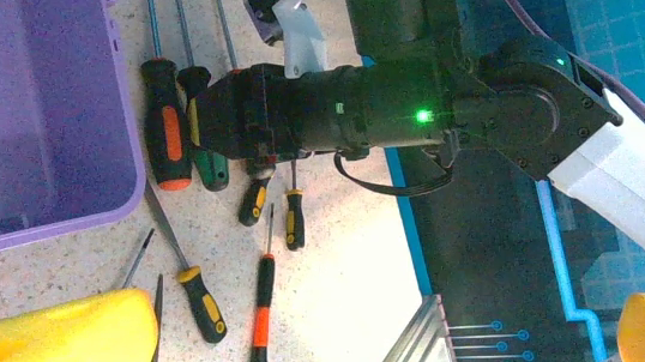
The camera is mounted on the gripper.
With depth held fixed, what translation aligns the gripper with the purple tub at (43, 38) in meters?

0.199 meters to the left / 0.006 meters up

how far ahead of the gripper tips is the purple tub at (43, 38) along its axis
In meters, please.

0.195 meters

